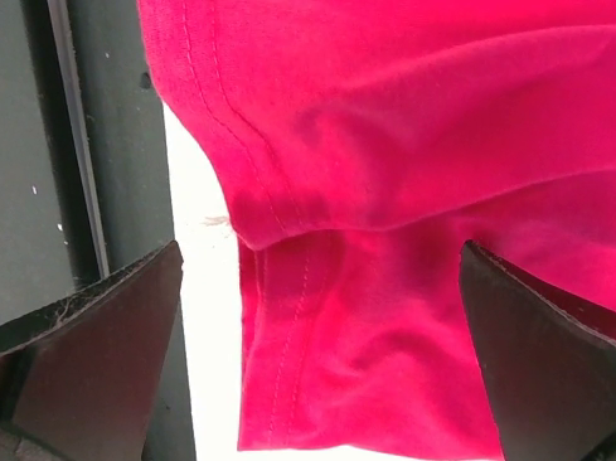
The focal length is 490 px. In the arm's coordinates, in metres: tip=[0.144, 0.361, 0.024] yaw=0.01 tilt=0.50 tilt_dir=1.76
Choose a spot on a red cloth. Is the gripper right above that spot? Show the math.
Red cloth: pixel (398, 93)
Going straight down, the gripper lands at: (320, 250)
Gap right in the image: about 0.022 m
Gap up in the image: about 0.052 m
Image right, in the arm's axes = (cos(yaw), sin(yaw)) = (cos(0.01), sin(0.01)) = (1.000, 0.010)
Image up, in the arm's axes = (-sin(yaw), cos(yaw)) = (-0.010, 1.000)
Move = gap right * image right + gap up * image up = 0.022 * (1.000, 0.010) + 0.052 * (-0.010, 1.000) = (0.021, 0.052) m
Target = tip + move = (0.144, 0.361) + (0.021, 0.052) = (0.165, 0.413) m
Length of the move = sqrt(0.021^2 + 0.052^2) = 0.056 m
Lined up (within 0.02 m)? 0.056 >= 0.02, so no
